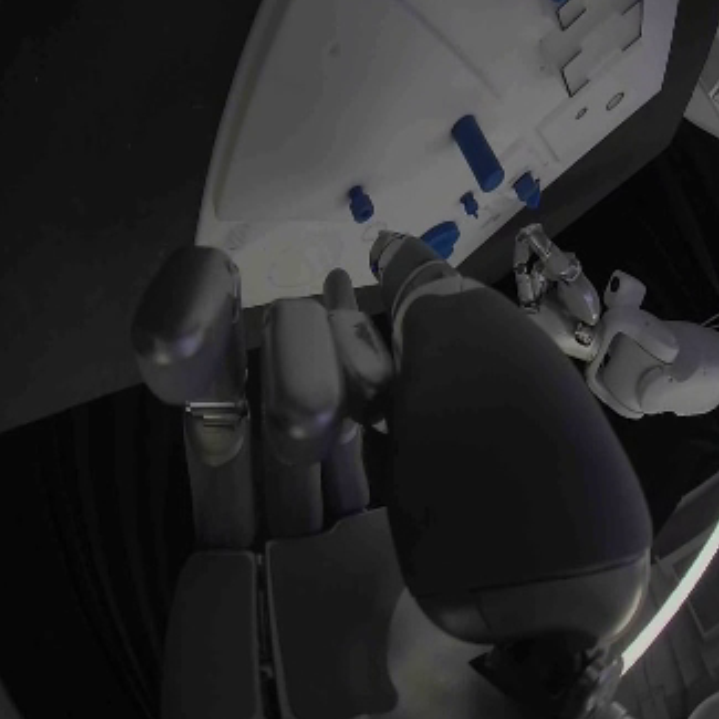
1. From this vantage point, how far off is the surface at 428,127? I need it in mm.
141 mm
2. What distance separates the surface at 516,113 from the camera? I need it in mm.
170 mm
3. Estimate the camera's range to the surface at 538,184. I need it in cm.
26.8 cm
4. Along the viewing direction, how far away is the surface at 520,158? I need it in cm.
21.9 cm
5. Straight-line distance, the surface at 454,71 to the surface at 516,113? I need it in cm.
9.8 cm
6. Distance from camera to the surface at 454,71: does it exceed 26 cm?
No
